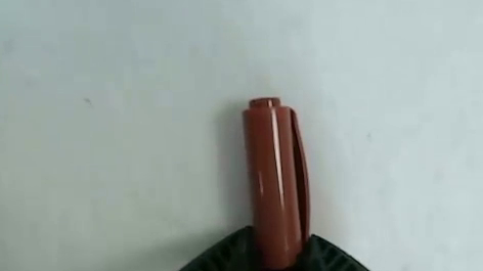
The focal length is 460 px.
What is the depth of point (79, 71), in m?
0.130
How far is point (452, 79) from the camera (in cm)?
13.8
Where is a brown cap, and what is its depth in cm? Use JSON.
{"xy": [273, 143], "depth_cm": 12.5}
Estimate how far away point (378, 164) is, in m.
0.139
